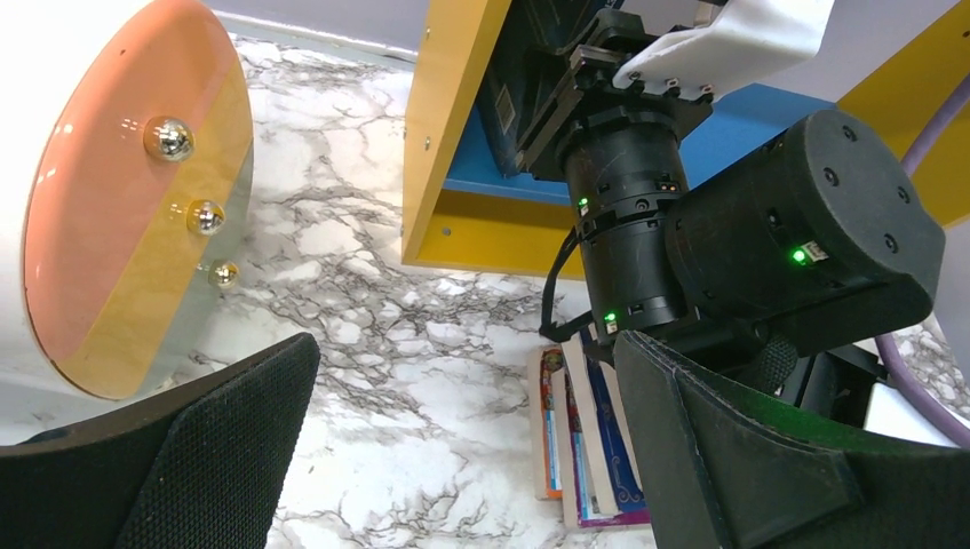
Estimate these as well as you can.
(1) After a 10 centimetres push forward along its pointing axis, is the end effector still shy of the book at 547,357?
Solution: Yes
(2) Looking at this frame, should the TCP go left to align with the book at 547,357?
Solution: No
